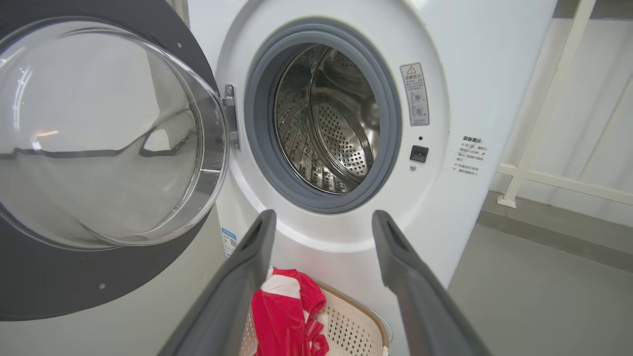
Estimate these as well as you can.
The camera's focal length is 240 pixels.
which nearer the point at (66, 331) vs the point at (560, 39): the point at (66, 331)
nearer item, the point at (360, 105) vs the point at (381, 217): the point at (381, 217)
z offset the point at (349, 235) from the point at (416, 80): 0.164 m
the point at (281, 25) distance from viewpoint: 0.411 m
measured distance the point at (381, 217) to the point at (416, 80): 0.308 m
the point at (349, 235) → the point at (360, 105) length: 0.456 m
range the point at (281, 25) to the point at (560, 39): 1.178 m
